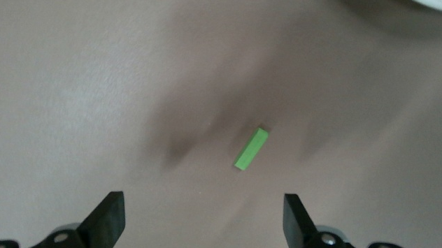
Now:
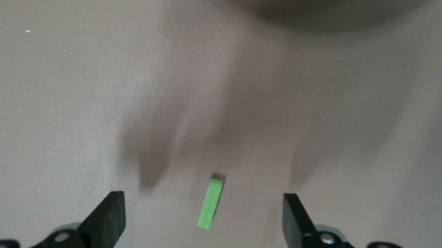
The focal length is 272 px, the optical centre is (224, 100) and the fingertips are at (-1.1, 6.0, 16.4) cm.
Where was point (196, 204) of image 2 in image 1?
[239, 147]
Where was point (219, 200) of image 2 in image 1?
[262, 146]
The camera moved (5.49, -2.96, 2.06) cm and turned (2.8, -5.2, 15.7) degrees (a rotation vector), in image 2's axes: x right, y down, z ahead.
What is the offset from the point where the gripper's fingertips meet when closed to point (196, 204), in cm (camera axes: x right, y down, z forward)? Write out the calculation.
Match in image 1: (239, 147)
Lens distortion: small
With the camera's turn undone = (239, 147) rotated by (-2.8, 5.2, -15.7) degrees = (278, 152)
Shift in x = 278 - 196 = 82 px
Pixels from centre = 278 - 224 = 54 px
Depth = (focal length * move right - pixels from centre * move ahead) / shift = (272 * 5.49 - 54 * 2.06) / 82 = (1493.28 - 111.24) / 82 = 1382.04 / 82 = 16.9 cm
Right of the camera = (x - centre x) * depth / focal length = (196 - 224) * 16.9 / 272 = -1.7 cm
Down from the camera = (y - centre y) * depth / focal length = (204 - 100) * 16.9 / 272 = 6.5 cm
Offset = (right, down, depth) - fingertips = (-1.7, 6.5, 16.9) - (-1.1, 6.0, 16.4) = (-0.6, 0.5, 0.5) cm
Between the fingers? yes
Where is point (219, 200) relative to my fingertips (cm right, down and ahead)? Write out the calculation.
Match in image 1: (262, 146)
Lens distortion: small
With the camera's turn undone = (262, 146) rotated by (-2.8, 5.2, -15.7) degrees = (301, 145)
Shift in x = 301 - 219 = 82 px
Pixels from centre = 301 - 224 = 77 px
Depth = (focal length * move right - pixels from centre * move ahead) / shift = (272 * 5.49 - 77 * 2.06) / 82 = (1493.28 - 158.62) / 82 = 1334.66 / 82 = 16.3 cm
Right of the camera = (x - centre x) * depth / focal length = (219 - 224) * 16.3 / 272 = -0.3 cm
Down from the camera = (y - centre y) * depth / focal length = (200 - 100) * 16.3 / 272 = 6.0 cm
Offset = (right, down, depth) - fingertips = (-0.3, 6.0, 16.3) - (-1.1, 6.0, 16.4) = (0.8, 0.0, -0.1) cm
Between the fingers? yes
